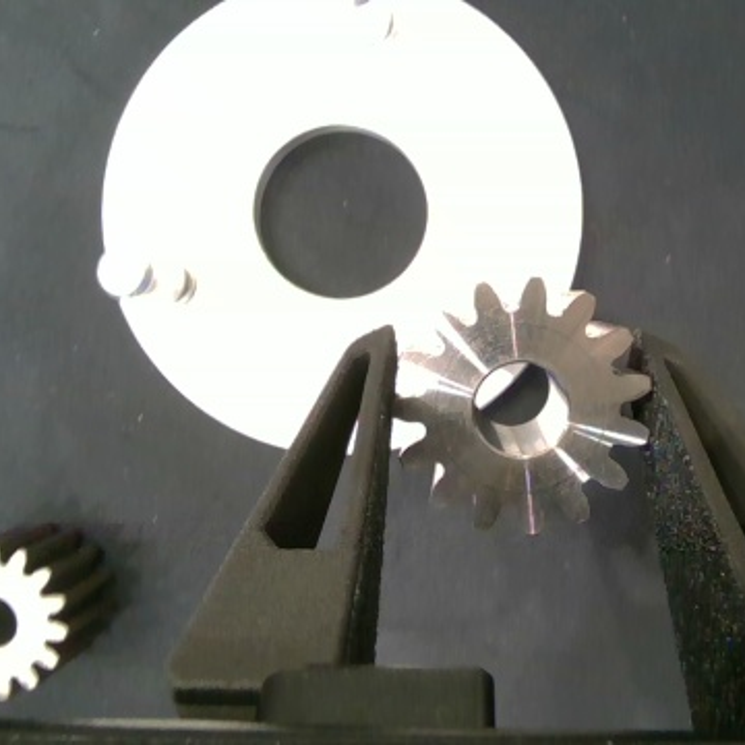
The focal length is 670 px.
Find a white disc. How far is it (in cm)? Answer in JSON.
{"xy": [406, 71], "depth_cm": 19.1}
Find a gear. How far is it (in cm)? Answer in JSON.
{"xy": [512, 464], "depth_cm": 10.9}
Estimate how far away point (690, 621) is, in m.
0.09
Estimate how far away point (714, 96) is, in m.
0.20
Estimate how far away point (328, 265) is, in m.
0.20
